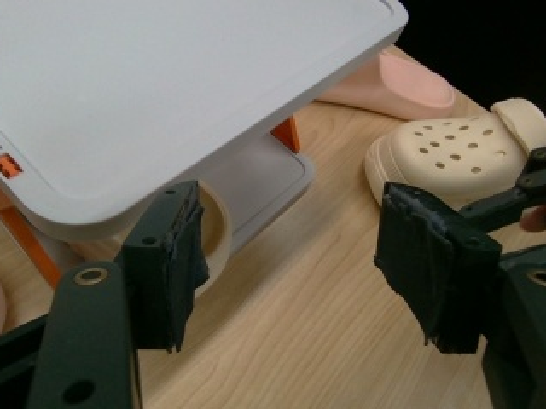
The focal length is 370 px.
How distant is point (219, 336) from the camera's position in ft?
0.879

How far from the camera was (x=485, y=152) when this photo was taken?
1.134ft

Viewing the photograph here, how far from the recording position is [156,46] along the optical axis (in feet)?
0.532

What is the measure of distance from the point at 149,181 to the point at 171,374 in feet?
0.577

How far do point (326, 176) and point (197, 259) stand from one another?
29.8 centimetres

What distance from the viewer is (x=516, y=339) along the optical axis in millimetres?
68

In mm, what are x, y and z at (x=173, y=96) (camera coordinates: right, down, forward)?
(-41, -44, 149)

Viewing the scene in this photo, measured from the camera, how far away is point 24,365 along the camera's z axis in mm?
62

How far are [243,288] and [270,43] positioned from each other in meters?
0.184

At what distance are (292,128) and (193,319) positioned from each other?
0.639 ft

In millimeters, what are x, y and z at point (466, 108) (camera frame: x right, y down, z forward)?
(261, -130, 512)

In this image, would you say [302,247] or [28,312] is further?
[302,247]

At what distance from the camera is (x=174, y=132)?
14.0 cm

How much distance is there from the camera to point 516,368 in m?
0.068

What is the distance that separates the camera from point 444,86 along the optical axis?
470 mm

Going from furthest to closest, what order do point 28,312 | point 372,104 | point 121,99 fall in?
point 372,104 > point 28,312 > point 121,99

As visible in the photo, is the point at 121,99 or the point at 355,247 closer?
the point at 121,99

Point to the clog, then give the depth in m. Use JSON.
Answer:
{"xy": [214, 232], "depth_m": 0.252}
